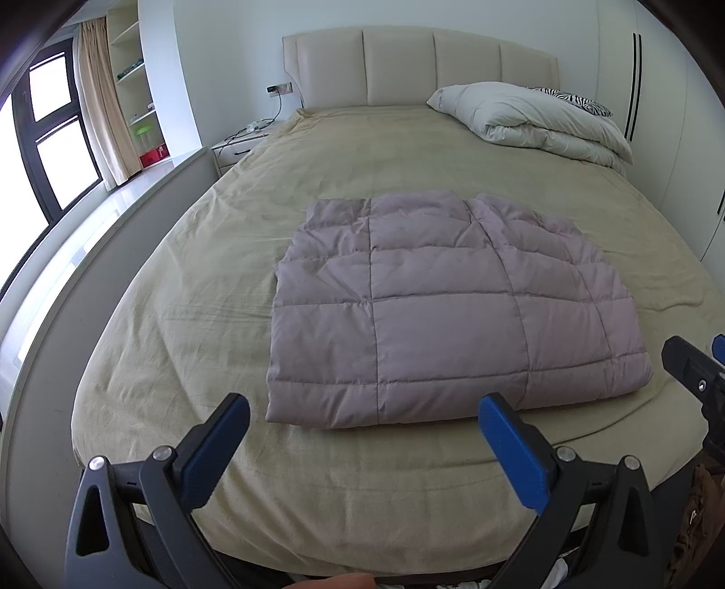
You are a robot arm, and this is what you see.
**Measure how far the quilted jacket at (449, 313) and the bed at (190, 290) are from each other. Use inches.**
approximately 15.2 inches

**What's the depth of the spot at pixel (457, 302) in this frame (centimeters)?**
approximately 24.9 centimeters

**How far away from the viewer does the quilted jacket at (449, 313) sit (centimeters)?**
approximately 24.5 centimeters

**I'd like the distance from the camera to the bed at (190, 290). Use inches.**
approximately 15.2 inches

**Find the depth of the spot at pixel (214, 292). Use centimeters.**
approximately 37.8 centimeters

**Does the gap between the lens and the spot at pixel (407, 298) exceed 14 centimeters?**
yes

